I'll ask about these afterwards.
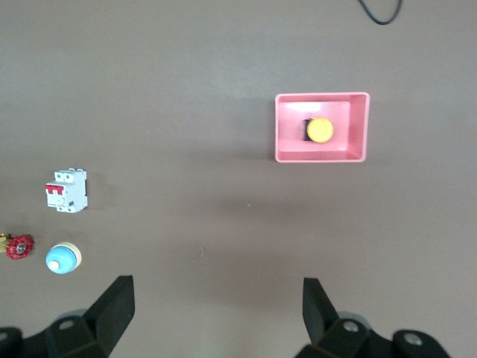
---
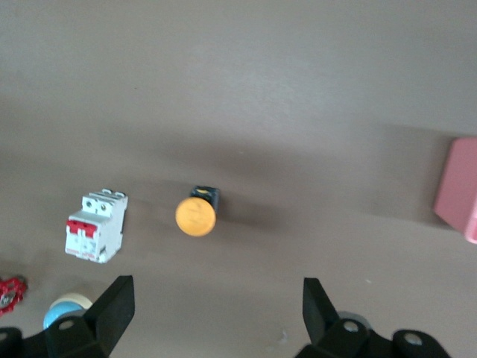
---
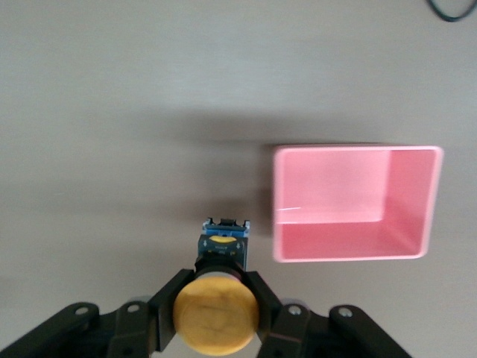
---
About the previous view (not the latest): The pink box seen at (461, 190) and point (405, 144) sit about 8cm from each other.
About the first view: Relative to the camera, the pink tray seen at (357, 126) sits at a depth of 49cm.
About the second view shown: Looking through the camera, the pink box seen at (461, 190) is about 31cm away.
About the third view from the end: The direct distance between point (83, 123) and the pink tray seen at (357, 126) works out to 51cm.
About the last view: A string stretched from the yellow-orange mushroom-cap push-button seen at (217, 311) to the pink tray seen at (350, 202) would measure 26cm.
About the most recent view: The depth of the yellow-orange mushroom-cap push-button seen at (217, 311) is 13cm.
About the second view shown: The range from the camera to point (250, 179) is 36cm.
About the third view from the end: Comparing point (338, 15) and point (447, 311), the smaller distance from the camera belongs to point (338, 15).
